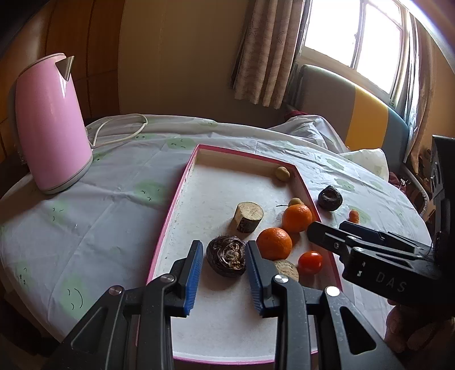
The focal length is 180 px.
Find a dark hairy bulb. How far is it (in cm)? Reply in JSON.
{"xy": [226, 256], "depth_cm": 15.8}
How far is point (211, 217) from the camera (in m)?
0.220
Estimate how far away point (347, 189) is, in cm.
34.5
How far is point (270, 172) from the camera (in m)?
0.313
